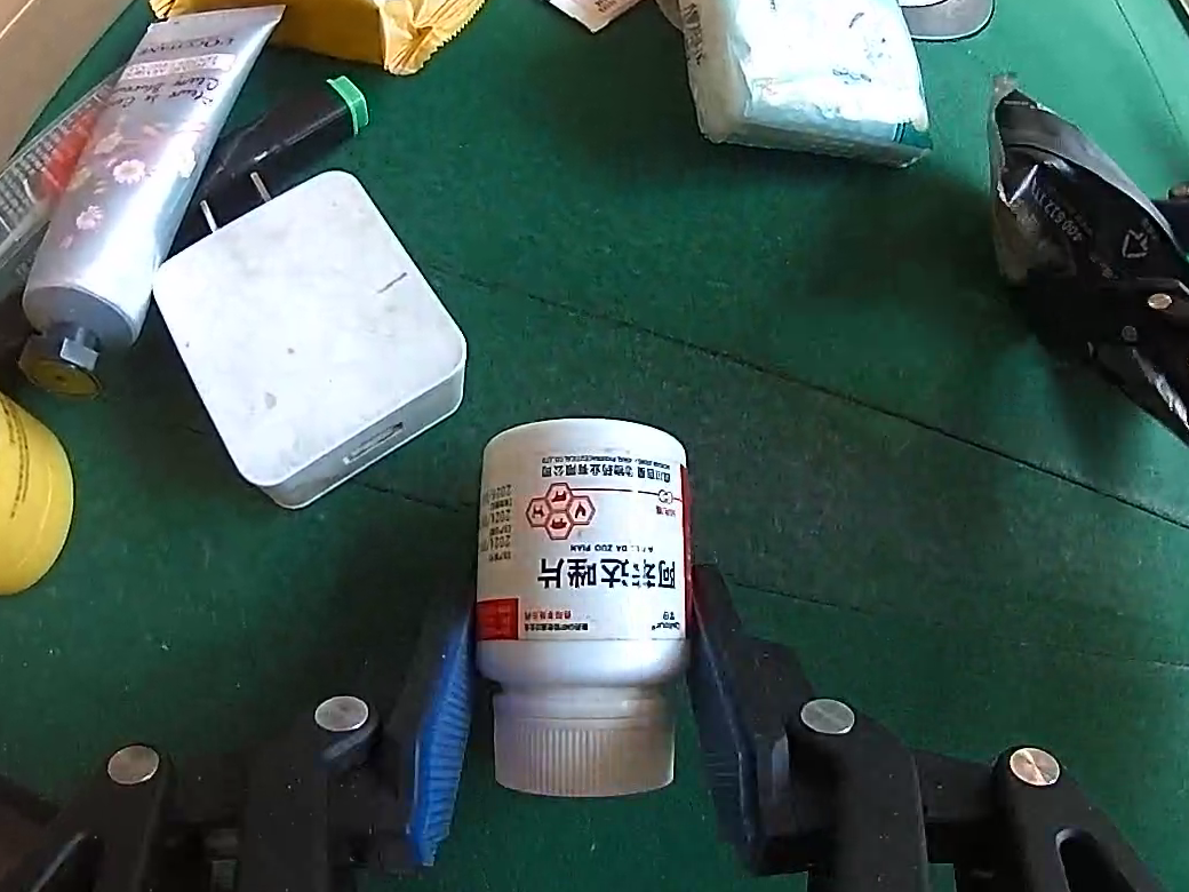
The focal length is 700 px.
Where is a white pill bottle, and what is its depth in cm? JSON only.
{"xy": [584, 504], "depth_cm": 10.2}
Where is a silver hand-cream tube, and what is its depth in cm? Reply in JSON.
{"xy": [120, 210], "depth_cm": 11.2}
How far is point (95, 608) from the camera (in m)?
0.12
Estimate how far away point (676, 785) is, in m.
0.13
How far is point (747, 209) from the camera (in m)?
0.17
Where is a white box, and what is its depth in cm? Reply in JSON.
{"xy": [317, 345], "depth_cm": 11.8}
